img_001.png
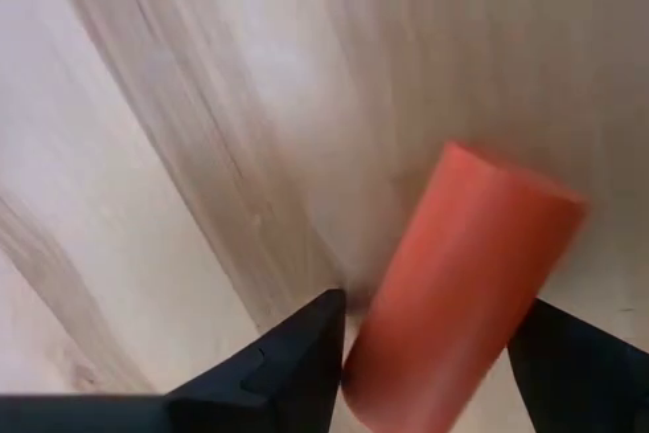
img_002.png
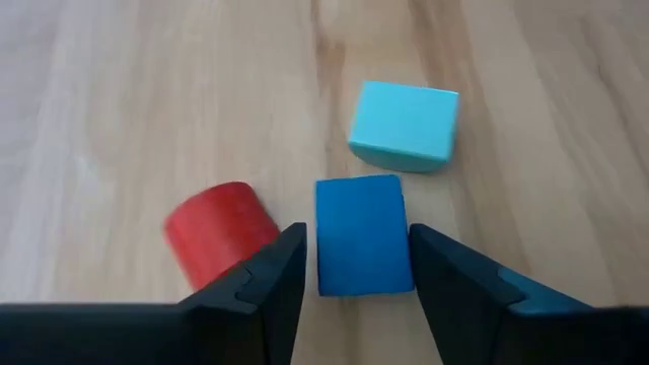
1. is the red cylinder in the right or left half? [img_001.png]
Right
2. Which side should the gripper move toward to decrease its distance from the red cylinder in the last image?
Left
